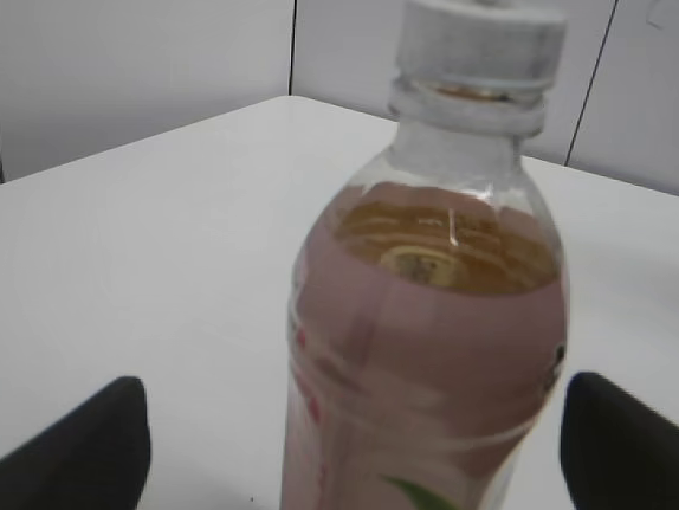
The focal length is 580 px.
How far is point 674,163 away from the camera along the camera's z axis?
2.051ft

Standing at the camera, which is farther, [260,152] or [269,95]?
[269,95]

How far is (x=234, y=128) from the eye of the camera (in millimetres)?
667

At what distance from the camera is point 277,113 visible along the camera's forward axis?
73.4 cm

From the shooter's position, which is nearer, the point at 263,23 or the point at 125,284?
the point at 125,284

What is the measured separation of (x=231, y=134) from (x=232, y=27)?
15.4 cm

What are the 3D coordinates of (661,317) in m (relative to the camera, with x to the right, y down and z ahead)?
(0.228, 0.044, 0.415)

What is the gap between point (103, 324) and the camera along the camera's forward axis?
0.35 metres

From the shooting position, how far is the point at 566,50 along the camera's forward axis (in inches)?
25.06

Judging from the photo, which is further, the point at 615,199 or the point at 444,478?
the point at 615,199

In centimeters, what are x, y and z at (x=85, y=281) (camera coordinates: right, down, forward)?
(-16.5, 1.7, 38.3)

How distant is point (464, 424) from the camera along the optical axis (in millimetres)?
122

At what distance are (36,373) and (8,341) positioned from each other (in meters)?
0.03

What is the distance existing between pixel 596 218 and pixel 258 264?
330 mm

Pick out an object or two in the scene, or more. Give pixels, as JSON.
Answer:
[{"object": "bottle", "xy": [425, 370]}, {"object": "cap", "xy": [480, 43]}]

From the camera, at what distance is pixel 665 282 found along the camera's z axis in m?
0.46

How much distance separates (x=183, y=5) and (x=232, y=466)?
545mm

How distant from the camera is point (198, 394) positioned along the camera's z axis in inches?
12.04
